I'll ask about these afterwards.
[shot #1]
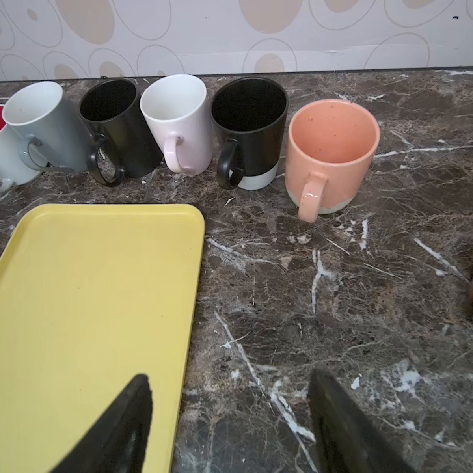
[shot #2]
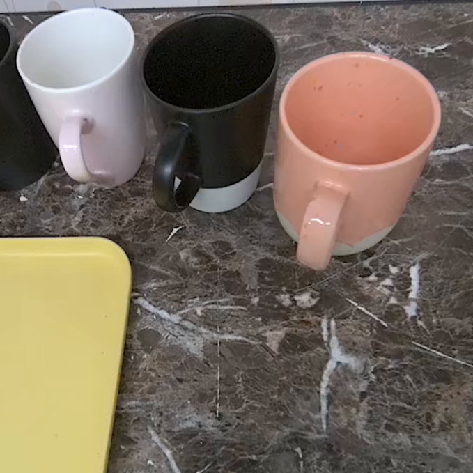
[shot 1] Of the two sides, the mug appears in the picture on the right.
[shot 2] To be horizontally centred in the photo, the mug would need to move left.
